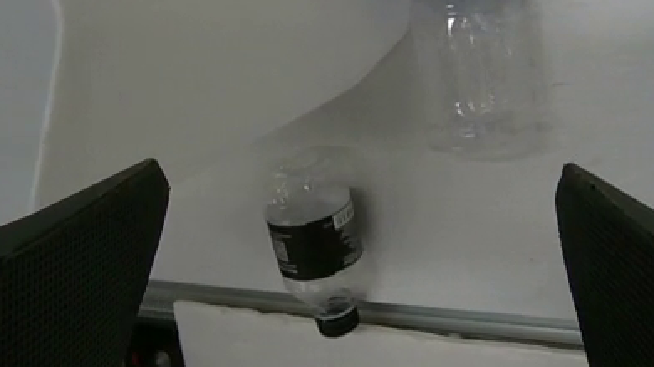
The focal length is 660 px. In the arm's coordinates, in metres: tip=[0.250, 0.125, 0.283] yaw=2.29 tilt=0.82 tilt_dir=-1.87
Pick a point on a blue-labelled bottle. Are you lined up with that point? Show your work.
Blue-labelled bottle: at (467, 15)
Spot straight below the gripper: (605, 44)
Offset right in the image ≈ -0.086 m
Offset up in the image ≈ 0.011 m
Image right, in the arm's axes = (cos(yaw), sin(yaw)) = (cos(2.29), sin(2.29)) = (-0.659, 0.752)
Image up, in the arm's axes = (-sin(yaw), cos(yaw)) = (-0.752, -0.659)
Move = offset right * image right + offset up * image up = -0.086 * (-0.659, 0.752) + 0.011 * (-0.752, -0.659) = (0.048, -0.072) m
Goal = tip + move = (0.250, 0.125) + (0.048, -0.072) = (0.298, 0.053) m
Length of the move = sqrt(0.048^2 + (-0.072)^2) = 0.087 m
Lined up (within 0.02 m)? 0.087 >= 0.02, so no
